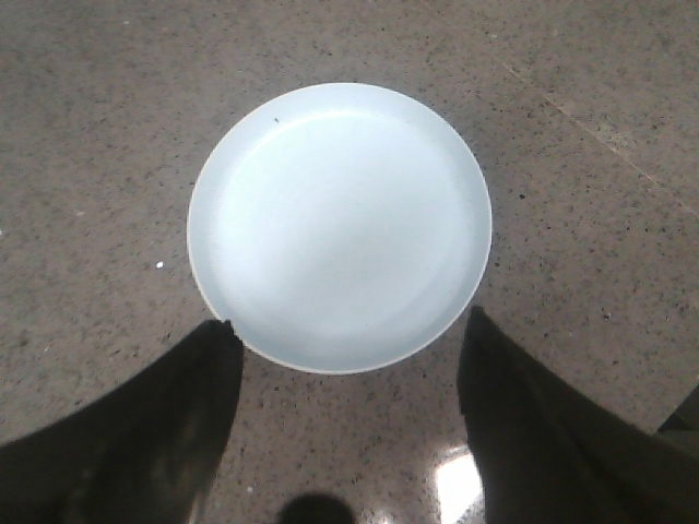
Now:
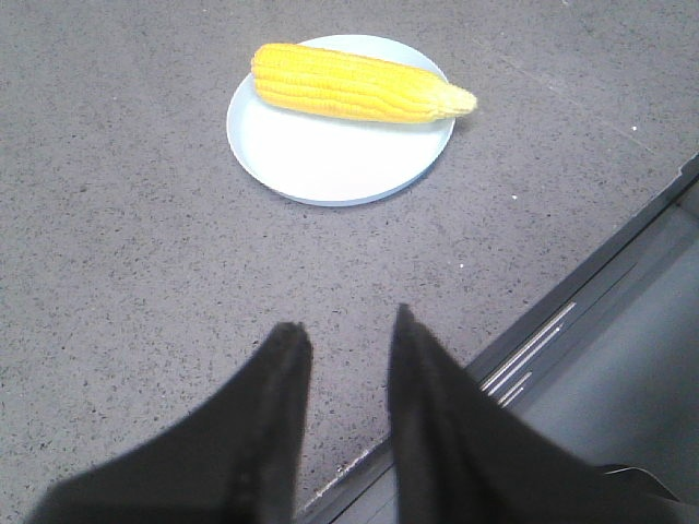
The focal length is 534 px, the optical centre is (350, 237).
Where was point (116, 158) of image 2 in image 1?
[54, 292]
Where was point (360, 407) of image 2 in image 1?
out of view
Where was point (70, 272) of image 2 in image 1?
hidden
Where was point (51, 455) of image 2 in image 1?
out of view
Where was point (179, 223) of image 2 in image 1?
hidden
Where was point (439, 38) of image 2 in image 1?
[460, 66]
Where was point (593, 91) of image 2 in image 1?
[671, 155]
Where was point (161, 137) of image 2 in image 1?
[107, 253]
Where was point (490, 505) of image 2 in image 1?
on the gripper
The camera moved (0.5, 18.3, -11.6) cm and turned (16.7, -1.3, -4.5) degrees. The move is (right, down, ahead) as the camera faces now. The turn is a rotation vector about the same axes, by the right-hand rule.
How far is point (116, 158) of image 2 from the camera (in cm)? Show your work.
In image 1: (54, 292)
Lens distortion: small
Without the rotation = (54, 292) rotated by (-16.7, 1.3, 4.5) degrees = (40, 432)
Disparity in y = 432 - 158 = 274 px
Pixels from centre = 432 - 237 = 195 px
Depth = (focal length * move down - pixels from centre * move ahead) / disparity = (534 * 18.3 - 195 * (-11.6)) / 274 = (9772.2 - (-2262)) / 274 = 12034.2 / 274 = 43.9 cm
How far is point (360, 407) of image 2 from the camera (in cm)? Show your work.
In image 1: out of view, so can't triangulate
Estimated depth ~ 31.8 cm
